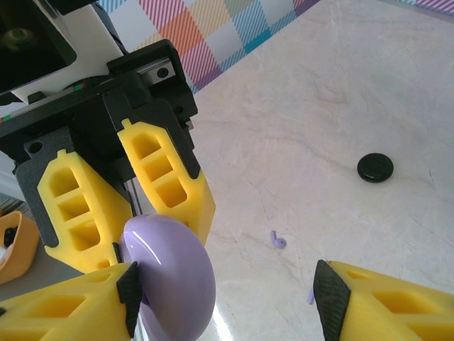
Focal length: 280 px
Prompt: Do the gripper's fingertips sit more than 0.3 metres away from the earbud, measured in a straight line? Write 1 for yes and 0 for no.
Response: 1

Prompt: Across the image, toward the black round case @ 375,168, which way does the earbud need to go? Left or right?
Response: right

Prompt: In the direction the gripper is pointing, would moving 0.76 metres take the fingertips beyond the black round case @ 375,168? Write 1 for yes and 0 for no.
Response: 1

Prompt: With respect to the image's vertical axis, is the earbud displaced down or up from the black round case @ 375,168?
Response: down

